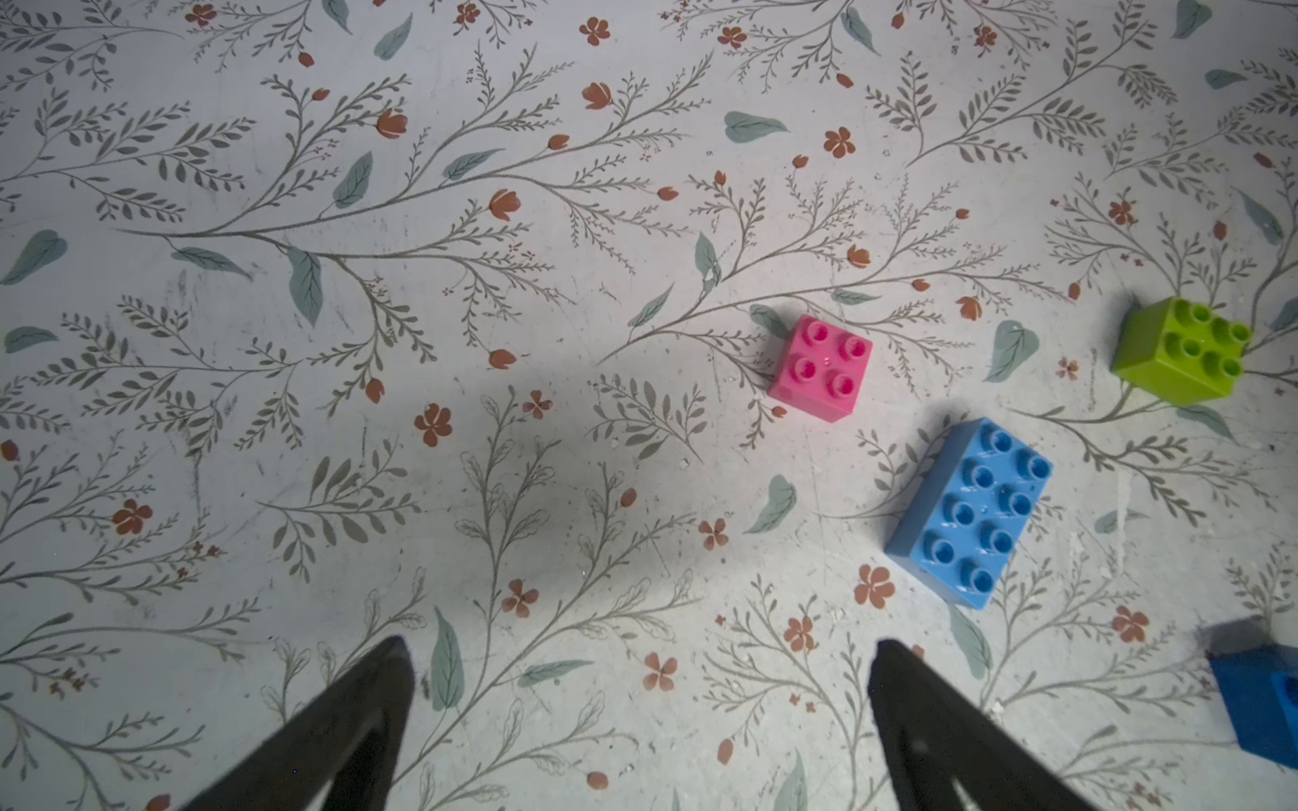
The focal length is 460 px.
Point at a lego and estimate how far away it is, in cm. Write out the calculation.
Pixel: (818, 381)
Edge pixels: (805, 411), (839, 329)
Size in pixels = √((839 - 805)² + (411 - 329)²) = 89 px
Actual size ≈ 3.5 cm
Depth = focal length · actual size / size in pixels = 460 · 3.5 / 89 = 18.1 cm
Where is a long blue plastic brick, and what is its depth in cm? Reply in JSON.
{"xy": [957, 533], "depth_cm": 17.4}
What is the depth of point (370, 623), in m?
0.18
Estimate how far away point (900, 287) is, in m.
0.22
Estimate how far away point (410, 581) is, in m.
0.19
